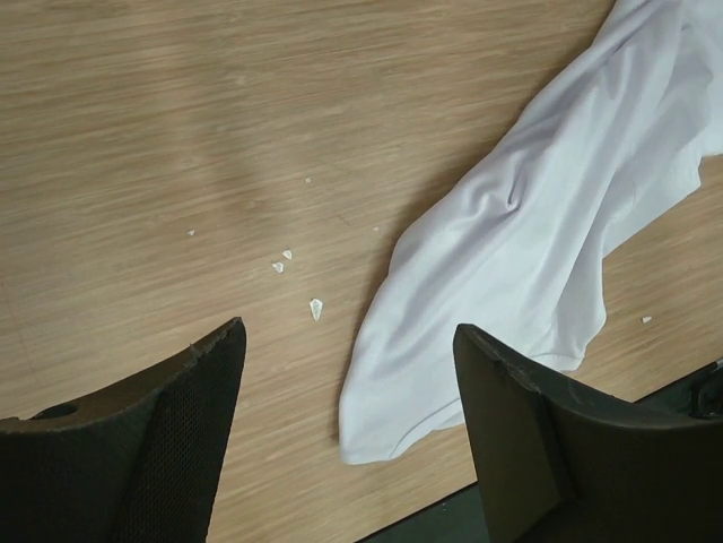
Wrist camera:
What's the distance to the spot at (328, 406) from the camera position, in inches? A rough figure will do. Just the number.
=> 13
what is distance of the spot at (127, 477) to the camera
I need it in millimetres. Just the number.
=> 70
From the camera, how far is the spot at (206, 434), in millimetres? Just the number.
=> 107
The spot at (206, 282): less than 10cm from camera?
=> no
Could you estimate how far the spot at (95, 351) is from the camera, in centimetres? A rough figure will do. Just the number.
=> 27
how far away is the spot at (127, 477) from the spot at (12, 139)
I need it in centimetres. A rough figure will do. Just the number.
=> 24
